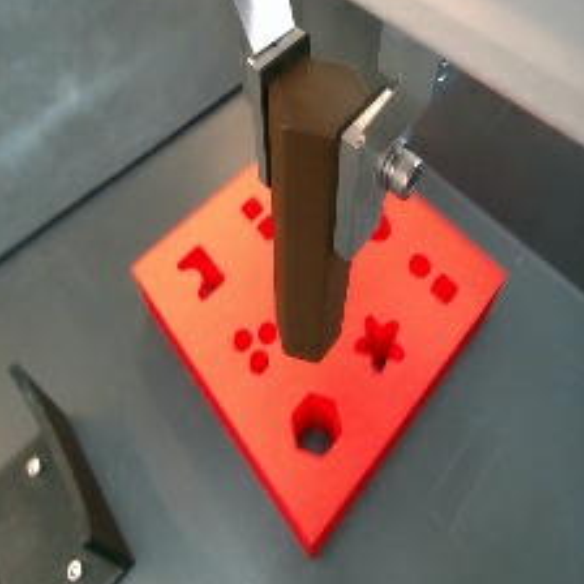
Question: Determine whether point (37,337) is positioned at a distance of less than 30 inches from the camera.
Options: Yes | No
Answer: Yes

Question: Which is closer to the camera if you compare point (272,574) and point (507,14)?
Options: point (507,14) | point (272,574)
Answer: point (507,14)

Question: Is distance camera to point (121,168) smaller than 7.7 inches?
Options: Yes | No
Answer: No

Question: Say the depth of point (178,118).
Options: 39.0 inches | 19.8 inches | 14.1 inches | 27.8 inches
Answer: 19.8 inches

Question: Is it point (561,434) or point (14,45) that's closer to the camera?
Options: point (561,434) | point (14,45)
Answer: point (561,434)

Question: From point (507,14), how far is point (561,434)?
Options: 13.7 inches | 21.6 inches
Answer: 13.7 inches

